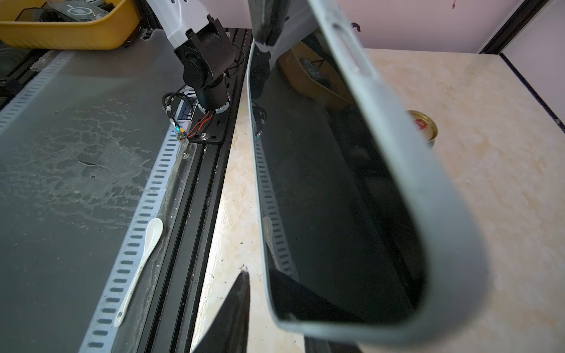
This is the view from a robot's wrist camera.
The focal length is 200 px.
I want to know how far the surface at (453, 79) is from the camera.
50 cm

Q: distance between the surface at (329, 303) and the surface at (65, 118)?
59 cm

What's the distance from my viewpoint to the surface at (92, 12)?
55 cm

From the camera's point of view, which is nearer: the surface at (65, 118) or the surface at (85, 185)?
the surface at (85, 185)

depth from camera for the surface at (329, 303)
18 cm

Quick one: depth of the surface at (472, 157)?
39 cm

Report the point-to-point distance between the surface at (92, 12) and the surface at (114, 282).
68 cm

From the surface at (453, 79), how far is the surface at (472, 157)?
23 cm

